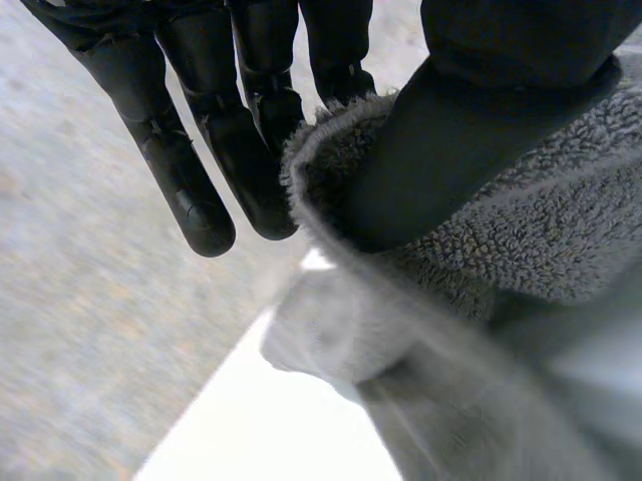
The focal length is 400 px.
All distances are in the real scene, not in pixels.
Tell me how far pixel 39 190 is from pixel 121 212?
11.1cm

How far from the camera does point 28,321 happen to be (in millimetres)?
550

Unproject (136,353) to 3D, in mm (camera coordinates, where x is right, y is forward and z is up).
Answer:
(-281, 595, -167)

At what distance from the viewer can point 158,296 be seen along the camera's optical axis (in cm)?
60.6

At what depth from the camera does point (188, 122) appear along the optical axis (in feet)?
2.059

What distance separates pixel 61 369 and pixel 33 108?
1.234ft

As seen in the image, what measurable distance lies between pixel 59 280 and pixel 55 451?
24.5 centimetres

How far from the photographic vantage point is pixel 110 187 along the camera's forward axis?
23.15 inches

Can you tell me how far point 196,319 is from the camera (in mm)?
624

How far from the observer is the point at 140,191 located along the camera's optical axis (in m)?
0.602

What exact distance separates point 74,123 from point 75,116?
1.1cm

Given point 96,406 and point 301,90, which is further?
point 301,90

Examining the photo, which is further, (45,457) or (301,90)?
(301,90)

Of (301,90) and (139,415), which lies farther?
(301,90)

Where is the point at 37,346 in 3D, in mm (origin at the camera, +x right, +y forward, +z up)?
(-403, 553, -145)

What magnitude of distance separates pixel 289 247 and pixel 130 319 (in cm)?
27.1

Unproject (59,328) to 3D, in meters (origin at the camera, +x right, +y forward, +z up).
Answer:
(-0.377, 0.562, -0.122)

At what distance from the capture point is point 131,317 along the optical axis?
0.594 meters

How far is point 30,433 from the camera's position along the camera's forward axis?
0.548 m

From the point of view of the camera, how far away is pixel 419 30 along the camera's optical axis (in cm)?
77.7

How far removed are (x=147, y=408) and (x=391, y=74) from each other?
0.719 m
